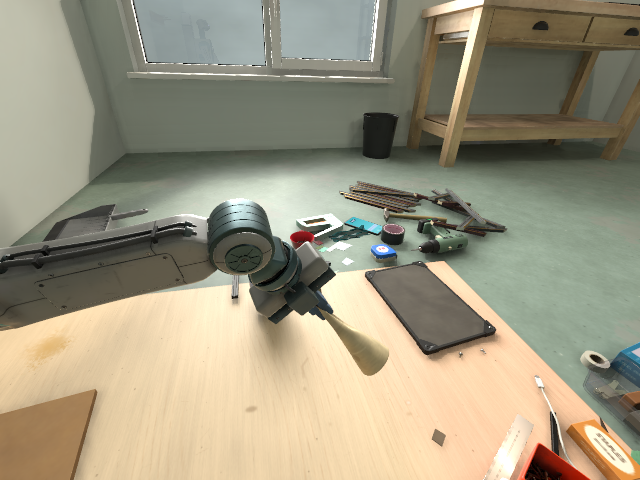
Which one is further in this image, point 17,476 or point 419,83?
point 419,83

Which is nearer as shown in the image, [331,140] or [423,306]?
[423,306]

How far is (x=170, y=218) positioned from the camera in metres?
0.328

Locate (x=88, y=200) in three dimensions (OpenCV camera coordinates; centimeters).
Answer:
(-104.4, -17.8, 135.0)

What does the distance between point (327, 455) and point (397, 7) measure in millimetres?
2394

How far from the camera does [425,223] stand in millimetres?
1141

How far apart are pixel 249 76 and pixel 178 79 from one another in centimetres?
44.0

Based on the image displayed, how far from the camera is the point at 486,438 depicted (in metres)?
0.524

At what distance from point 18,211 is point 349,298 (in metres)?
1.206

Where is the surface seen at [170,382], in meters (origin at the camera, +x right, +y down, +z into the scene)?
(-0.298, 0.284, 0.597)

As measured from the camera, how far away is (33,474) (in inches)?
17.75

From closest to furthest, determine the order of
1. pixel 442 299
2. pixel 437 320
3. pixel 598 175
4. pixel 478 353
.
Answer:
1. pixel 478 353
2. pixel 437 320
3. pixel 442 299
4. pixel 598 175

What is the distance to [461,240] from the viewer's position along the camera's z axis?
1049 mm

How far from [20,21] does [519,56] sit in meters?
2.928

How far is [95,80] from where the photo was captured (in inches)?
66.71

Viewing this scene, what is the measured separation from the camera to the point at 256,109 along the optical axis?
6.735ft

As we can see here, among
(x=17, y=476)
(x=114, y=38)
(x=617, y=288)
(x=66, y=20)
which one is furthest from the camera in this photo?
(x=114, y=38)

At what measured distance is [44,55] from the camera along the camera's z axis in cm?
127.7

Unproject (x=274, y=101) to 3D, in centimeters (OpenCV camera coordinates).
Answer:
(-31.2, -94.9, 205.2)

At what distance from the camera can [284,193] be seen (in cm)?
148.6

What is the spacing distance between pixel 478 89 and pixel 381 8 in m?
0.962

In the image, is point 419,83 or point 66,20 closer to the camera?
point 66,20

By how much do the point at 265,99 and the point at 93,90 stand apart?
3.182 feet
